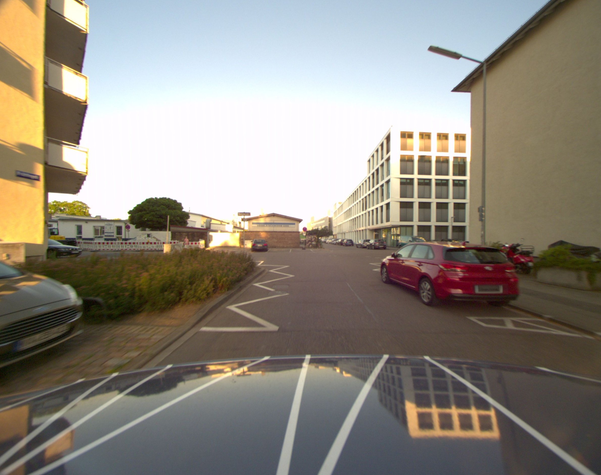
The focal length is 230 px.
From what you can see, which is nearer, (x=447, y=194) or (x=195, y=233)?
(x=195, y=233)

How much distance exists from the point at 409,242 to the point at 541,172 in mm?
17228

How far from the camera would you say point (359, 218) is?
5412 cm

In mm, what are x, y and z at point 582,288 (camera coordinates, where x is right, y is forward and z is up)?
(7454, 5800, -1348)

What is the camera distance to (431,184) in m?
33.2

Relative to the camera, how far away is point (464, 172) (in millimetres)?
33168

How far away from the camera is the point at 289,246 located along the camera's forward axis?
32.0m

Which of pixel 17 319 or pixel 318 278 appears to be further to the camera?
pixel 318 278

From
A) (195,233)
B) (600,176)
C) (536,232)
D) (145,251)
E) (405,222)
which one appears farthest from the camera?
(405,222)

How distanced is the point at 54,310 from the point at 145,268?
3569 mm

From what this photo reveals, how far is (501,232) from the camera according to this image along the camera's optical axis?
12.8 m

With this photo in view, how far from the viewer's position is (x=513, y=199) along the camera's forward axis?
12.1 m

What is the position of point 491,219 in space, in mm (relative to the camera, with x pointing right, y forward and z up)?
(11511, 13424, 1058)

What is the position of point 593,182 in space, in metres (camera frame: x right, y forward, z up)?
(11.72, 8.79, 2.18)

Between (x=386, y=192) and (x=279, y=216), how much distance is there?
17.0 m

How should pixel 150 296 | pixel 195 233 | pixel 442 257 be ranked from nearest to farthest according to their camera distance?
1. pixel 150 296
2. pixel 442 257
3. pixel 195 233

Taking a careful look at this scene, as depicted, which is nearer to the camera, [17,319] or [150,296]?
[17,319]

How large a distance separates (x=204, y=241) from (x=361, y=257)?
19.7 metres

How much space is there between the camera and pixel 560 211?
993 centimetres

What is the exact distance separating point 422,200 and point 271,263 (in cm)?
2752

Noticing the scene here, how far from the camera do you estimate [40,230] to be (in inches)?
316

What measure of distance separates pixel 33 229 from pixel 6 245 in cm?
84

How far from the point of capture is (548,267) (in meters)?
6.62
